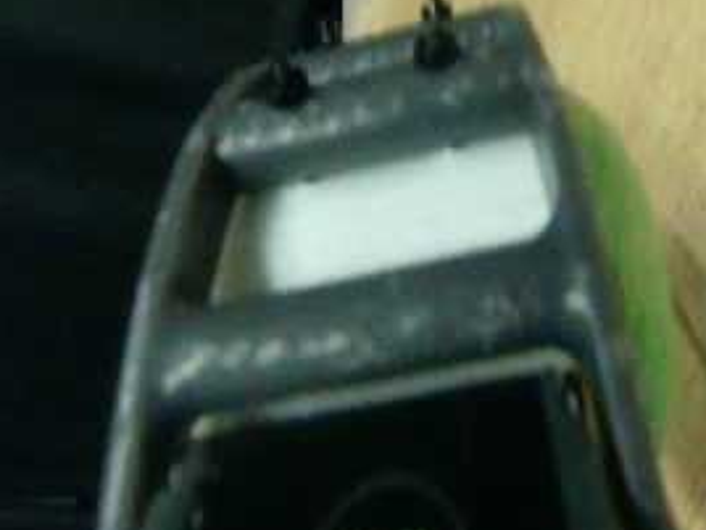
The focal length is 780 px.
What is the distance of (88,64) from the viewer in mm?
538

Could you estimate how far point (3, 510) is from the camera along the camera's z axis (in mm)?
690

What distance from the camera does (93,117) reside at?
557 millimetres

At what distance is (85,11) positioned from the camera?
20.46 inches

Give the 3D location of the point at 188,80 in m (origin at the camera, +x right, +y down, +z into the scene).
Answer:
(-0.118, -0.133, 0.560)

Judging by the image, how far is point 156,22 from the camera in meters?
0.533

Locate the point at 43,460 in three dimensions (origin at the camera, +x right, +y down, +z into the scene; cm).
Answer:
(-23.8, 14.7, 67.6)

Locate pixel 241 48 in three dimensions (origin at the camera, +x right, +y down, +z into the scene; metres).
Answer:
(-0.080, -0.156, 0.555)

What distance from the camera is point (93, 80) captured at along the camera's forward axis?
0.544m

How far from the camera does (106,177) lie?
582 millimetres

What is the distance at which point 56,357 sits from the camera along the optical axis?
64.1 centimetres

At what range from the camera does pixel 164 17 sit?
0.532m
